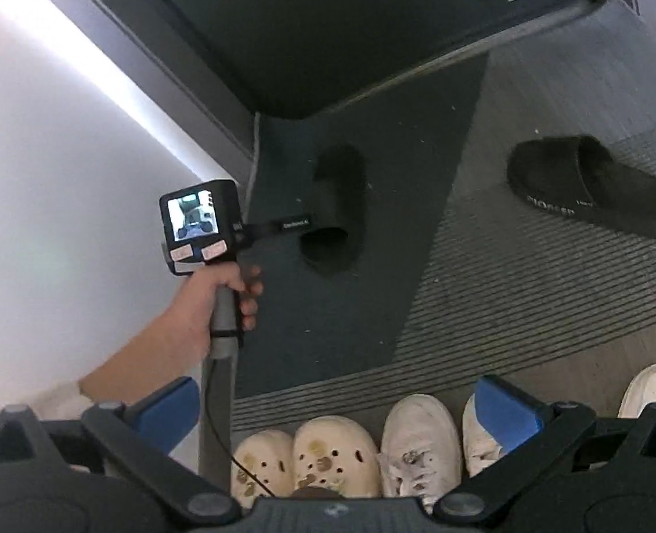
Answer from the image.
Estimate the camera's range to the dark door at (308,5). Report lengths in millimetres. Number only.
748
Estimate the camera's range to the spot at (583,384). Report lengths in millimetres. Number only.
426
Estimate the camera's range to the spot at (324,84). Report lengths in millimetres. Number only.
893
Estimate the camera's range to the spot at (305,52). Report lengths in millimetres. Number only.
832
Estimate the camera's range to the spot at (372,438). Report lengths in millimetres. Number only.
513
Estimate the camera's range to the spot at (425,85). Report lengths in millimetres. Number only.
846
